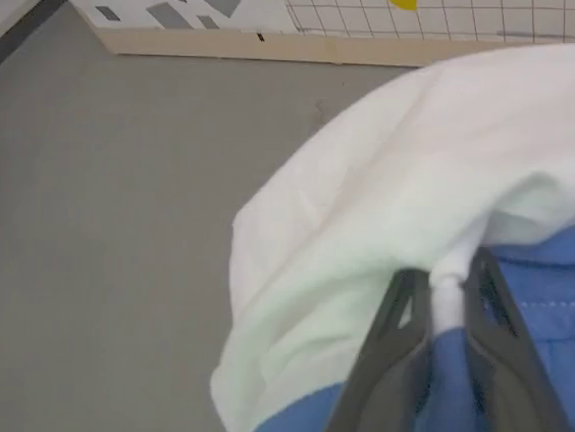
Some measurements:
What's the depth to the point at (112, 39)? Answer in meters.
1.285

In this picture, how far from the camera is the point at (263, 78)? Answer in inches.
43.3

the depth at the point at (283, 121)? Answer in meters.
1.001

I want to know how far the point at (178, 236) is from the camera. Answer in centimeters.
93.1

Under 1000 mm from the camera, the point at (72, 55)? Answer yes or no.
No.

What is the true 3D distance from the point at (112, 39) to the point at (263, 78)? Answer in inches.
15.9

